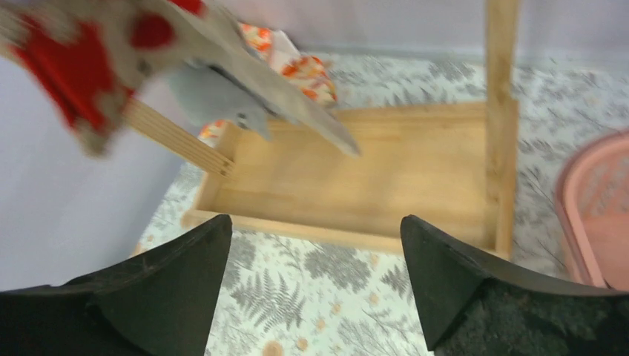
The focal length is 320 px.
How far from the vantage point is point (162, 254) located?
95 mm

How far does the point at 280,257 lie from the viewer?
1.897 ft

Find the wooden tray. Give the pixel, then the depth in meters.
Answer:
[371, 179], 0.551 meters

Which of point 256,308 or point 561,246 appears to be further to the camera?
point 256,308

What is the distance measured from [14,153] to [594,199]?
880 mm

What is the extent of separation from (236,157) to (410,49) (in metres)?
0.431

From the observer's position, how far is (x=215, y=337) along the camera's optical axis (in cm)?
57.3

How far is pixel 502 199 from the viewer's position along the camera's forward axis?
0.404 metres

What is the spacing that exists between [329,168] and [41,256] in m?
0.627

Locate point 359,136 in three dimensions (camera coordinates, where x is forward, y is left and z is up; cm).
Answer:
(59.6, -7.7, 8.3)

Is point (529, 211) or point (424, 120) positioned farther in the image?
point (424, 120)

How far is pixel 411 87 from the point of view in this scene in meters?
0.594

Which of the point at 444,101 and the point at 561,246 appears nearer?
the point at 561,246

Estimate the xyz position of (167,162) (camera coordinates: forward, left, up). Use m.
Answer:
(0.828, 0.389, 0.049)

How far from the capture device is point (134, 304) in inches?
2.84

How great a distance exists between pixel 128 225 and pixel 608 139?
900mm

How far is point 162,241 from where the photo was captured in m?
0.738

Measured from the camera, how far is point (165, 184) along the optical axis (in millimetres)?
820
